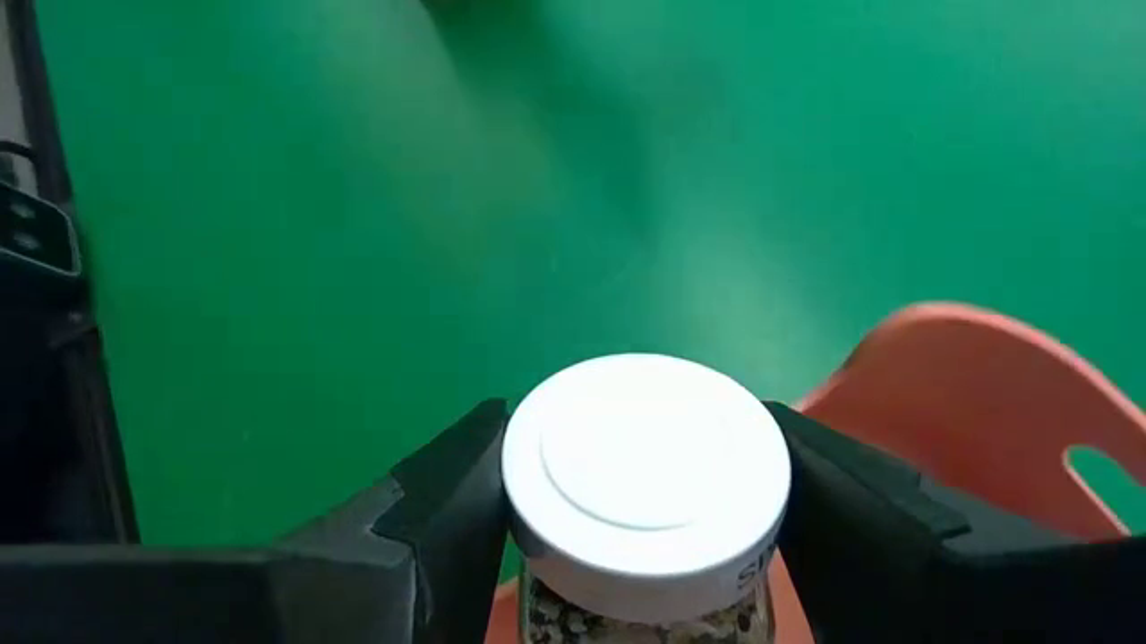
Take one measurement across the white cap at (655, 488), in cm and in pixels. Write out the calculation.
True size: about 4.0 cm
Edge pixels: (505, 488), (788, 488)
Size in pixels = 788 - 505 = 283 px
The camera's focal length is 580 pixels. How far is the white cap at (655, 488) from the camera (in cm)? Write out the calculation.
Depth = focal length * true size / size in pixels = 580 * 4.0 / 283 = 8.2 cm
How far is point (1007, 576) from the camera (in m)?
0.051
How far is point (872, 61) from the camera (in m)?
0.260
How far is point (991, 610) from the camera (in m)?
0.053
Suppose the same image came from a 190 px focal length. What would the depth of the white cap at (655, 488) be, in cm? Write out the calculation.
Depth = focal length * true size / size in pixels = 190 * 4.0 / 283 = 2.7 cm
